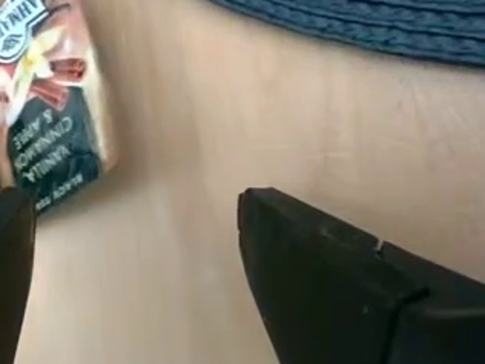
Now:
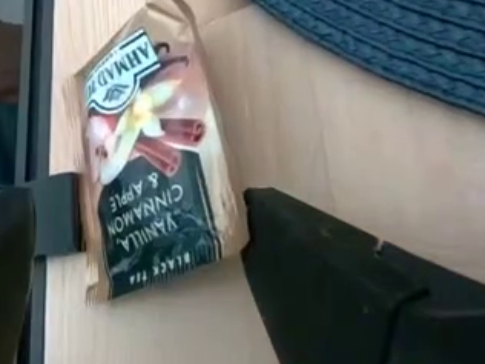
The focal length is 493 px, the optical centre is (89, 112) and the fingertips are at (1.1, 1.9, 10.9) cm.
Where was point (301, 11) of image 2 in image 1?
out of view
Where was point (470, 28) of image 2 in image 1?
out of view
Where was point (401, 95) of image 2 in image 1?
[240, 21]
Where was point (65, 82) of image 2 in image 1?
out of view
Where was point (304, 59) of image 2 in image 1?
out of view
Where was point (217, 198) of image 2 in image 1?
[99, 123]
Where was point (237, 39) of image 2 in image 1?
out of view
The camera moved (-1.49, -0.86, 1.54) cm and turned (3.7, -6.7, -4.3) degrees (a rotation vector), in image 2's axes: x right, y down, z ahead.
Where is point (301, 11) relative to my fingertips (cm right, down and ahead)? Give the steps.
In image 1: out of view, so can't triangulate
Depth ≈ 13.3 cm
Right of the camera = (x - centre x) × depth / focal length = (301 - 89) × 13.3 / 493 = 5.7 cm
Down from the camera = (y - centre y) × depth / focal length = (11 - 112) × 13.3 / 493 = -2.7 cm
From the fingertips = (right, down, depth) - fingertips = (5.7, -2.7, 13.3) - (1.1, 1.9, 10.9) = (4.6, -4.6, 2.4) cm
Would closing now pinch that exact spot? no
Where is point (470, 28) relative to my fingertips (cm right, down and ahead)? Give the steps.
In image 1: out of view, so can't triangulate
Depth ≈ 10.4 cm
Right of the camera ≈ 8.2 cm
Down from the camera ≈ -1.8 cm
From the fingertips = (right, down, depth) - fingertips = (8.2, -1.8, 10.4) - (1.1, 1.9, 10.9) = (7.1, -3.7, -0.5) cm
Would closing now pinch that exact spot? no
